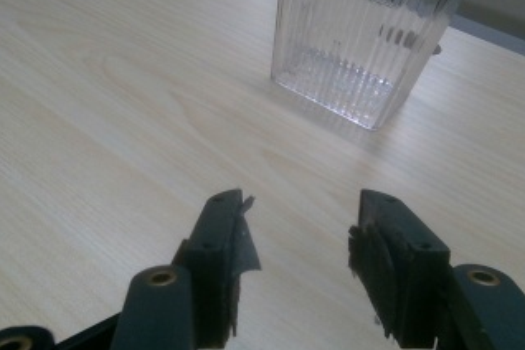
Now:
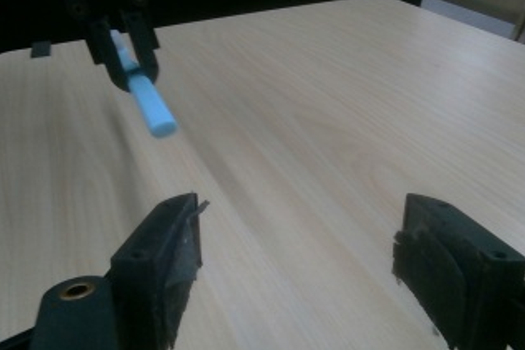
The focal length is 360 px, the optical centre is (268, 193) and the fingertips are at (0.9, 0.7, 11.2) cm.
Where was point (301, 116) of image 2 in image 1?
[25, 22]
